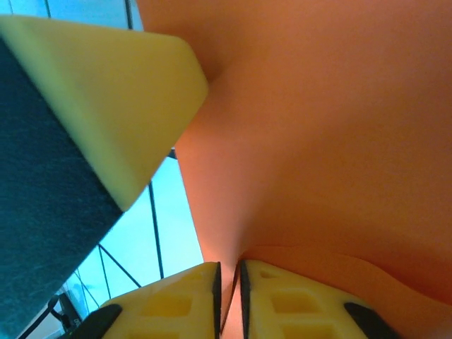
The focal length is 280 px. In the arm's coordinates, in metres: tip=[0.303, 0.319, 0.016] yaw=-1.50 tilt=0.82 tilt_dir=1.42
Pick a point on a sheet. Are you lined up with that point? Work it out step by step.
Sheet: at (332, 141)
Going straight down, the gripper lands at: (237, 271)
Offset right in the picture: about 0.028 m
Offset up in the picture: about 0.048 m
Picture right, in the arm's axes = (cos(yaw), sin(yaw)) = (cos(-1.50), sin(-1.50)) = (0.071, -0.997)
Picture up, in the arm's axes = (-sin(yaw), cos(yaw)) = (0.997, 0.071)
Move = offset right * picture right + offset up * picture up = 0.028 * (0.071, -0.997) + 0.048 * (0.997, 0.071) = (0.050, -0.025) m
Goal = tip + move = (0.303, 0.319) + (0.050, -0.025) = (0.353, 0.294) m
Distance to move = sqrt(0.050^2 + (-0.025)^2) = 0.056 m
Lined up (within 0.02 m)? 0.056 >= 0.02, so no
